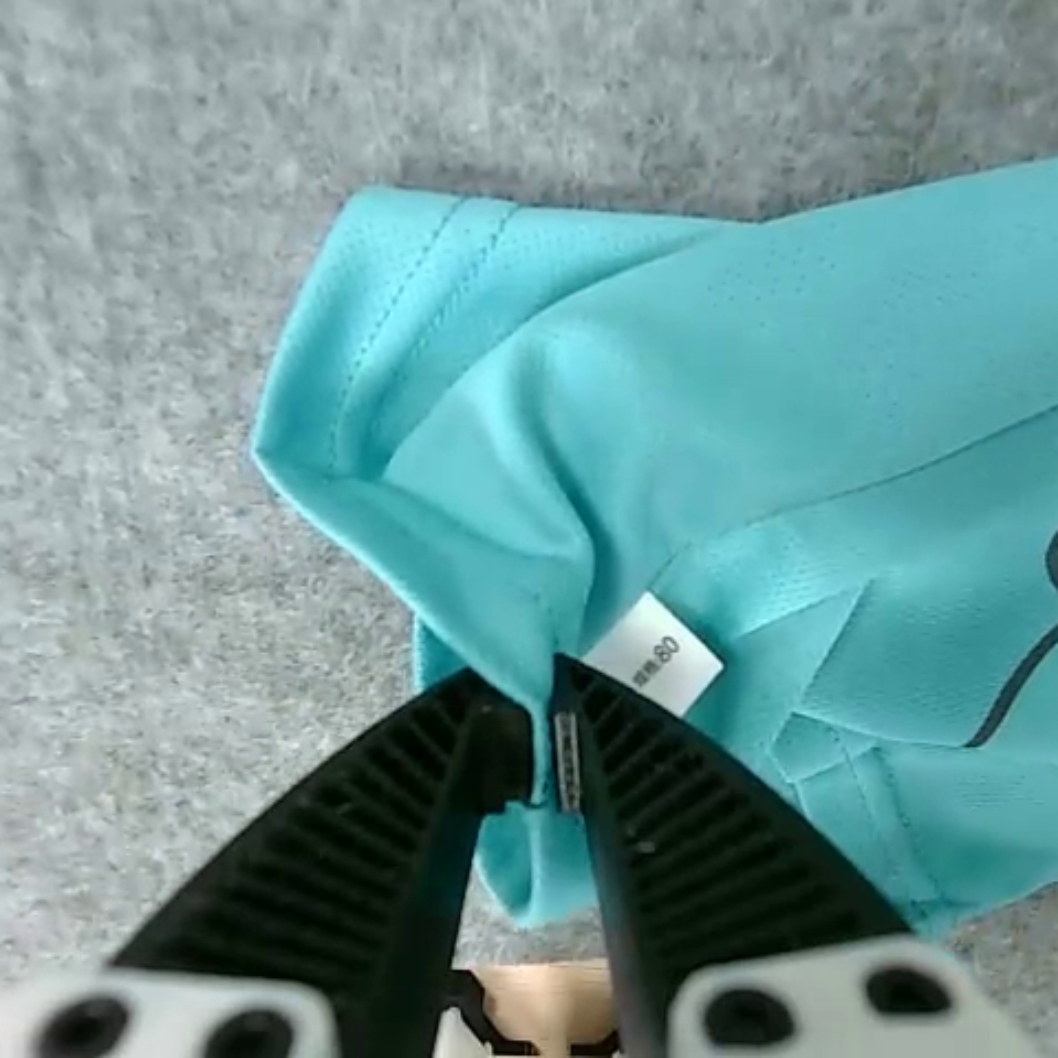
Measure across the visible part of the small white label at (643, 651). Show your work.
True size ≈ 1.8 cm
Endpoints: (615, 624), (694, 700)
Size in the image = sqrt((694 - 615)^2 + (700 - 624)^2) = 110 px
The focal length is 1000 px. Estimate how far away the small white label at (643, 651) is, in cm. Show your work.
Depth = focal length * true size / size in the image = 1000 * 1.8 / 110 = 16.4 cm
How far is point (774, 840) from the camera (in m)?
0.095
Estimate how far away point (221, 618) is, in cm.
17.9
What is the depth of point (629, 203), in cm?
14.3
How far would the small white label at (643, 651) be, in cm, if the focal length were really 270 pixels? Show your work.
Depth = focal length * true size / size in the image = 270 * 1.8 / 110 = 4.4 cm
